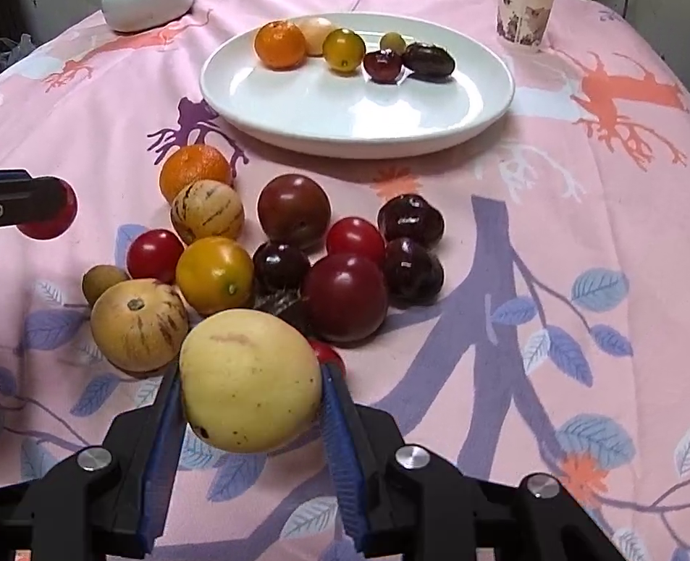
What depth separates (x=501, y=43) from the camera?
42.8 centimetres

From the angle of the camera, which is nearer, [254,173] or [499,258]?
[499,258]

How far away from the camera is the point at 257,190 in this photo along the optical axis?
27.0 cm

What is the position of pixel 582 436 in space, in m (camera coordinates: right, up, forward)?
(0.111, -0.070, 0.174)

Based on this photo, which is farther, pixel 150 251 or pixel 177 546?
pixel 150 251

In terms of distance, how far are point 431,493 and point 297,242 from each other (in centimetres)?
17.8

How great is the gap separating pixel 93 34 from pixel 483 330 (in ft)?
2.15

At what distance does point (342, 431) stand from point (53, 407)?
0.16 meters

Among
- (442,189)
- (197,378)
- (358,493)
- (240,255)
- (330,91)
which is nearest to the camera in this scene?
(358,493)

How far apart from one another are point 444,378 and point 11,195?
197 millimetres

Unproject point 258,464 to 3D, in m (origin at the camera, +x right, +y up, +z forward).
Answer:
(-0.033, -0.075, 0.169)

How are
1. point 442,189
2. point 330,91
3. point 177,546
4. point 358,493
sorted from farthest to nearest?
point 330,91
point 442,189
point 177,546
point 358,493

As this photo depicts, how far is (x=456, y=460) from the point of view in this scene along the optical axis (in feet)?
0.56

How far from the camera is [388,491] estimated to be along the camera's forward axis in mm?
74

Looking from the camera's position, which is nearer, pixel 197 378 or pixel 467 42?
pixel 197 378

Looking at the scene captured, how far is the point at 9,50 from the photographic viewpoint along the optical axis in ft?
3.36

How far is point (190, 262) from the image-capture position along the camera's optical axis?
0.655 feet

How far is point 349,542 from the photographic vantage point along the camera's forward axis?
0.15m

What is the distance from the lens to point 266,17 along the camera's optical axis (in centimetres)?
49.0

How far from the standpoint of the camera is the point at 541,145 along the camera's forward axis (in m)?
0.31

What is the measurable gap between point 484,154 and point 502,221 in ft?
0.22

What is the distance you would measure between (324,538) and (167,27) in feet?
2.00

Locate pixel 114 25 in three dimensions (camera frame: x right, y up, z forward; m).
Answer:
(-0.316, 0.371, 0.500)
